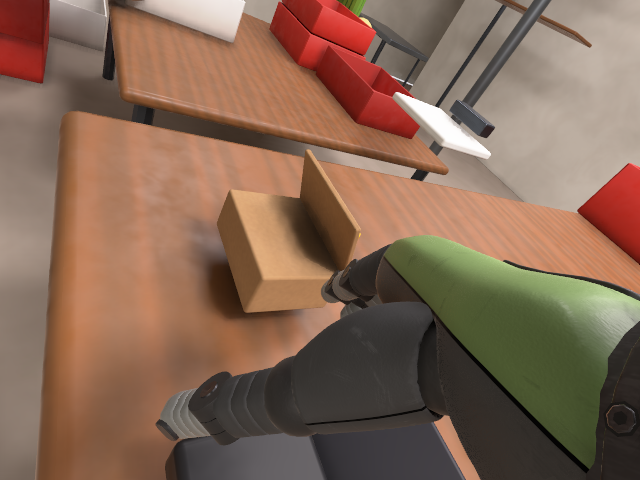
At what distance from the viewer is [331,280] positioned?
20.6 centimetres

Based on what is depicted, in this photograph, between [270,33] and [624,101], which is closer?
[270,33]

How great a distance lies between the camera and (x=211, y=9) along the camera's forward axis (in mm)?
1586

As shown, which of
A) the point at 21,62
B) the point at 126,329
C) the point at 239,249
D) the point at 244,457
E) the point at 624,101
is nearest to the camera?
the point at 244,457

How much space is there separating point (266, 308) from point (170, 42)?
4.676 ft

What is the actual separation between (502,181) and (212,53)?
4034mm

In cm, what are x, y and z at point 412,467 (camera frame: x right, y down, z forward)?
(6.2, 15.2, 25.0)

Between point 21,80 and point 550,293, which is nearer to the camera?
point 550,293

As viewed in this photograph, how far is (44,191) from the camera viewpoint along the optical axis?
1408 millimetres

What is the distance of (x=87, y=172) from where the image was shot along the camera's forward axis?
41.6 centimetres

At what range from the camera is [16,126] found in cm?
158.8

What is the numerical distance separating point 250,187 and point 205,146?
0.331 ft

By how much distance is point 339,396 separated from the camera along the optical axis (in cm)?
9.1

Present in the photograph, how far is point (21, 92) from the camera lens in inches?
69.40

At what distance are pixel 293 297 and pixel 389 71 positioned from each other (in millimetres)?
6851

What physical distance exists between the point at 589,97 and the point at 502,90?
1.00m

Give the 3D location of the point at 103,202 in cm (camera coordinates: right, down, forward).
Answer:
(-22.8, -4.0, 39.5)

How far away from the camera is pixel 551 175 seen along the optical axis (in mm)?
4105

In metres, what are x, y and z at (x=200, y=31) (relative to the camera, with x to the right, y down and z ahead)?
(-0.520, -0.907, 1.631)

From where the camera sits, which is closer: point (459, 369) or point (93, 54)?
point (459, 369)

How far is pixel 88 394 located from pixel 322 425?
23.8 centimetres

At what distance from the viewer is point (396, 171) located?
10.565 ft

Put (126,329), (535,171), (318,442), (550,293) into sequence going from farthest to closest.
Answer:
(535,171)
(126,329)
(318,442)
(550,293)
